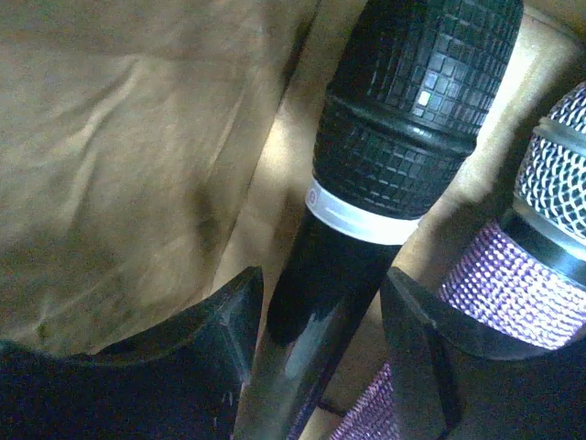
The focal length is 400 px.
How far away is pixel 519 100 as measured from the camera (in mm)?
140

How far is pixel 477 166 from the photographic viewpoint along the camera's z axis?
0.15 meters

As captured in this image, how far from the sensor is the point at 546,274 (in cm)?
11.9

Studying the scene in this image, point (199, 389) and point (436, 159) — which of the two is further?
point (436, 159)

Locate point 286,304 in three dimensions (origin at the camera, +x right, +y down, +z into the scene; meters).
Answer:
(-0.002, 0.029, 0.138)

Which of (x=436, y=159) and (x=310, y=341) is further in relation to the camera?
(x=310, y=341)

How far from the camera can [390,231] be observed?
0.12 meters

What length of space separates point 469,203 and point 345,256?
7.0 centimetres

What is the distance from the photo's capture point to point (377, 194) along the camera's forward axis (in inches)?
4.38

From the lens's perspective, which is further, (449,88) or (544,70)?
(544,70)

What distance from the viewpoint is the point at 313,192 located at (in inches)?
4.94

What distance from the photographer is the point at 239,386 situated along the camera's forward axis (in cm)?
11.5

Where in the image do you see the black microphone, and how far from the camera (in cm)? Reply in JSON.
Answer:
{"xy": [415, 102], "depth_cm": 9.9}

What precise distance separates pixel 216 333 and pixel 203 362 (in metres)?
0.01

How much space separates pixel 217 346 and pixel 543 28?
14.7cm

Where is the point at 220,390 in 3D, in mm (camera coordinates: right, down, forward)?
(-17, 40, 94)

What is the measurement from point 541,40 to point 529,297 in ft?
0.29

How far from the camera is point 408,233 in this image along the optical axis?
12.5 cm
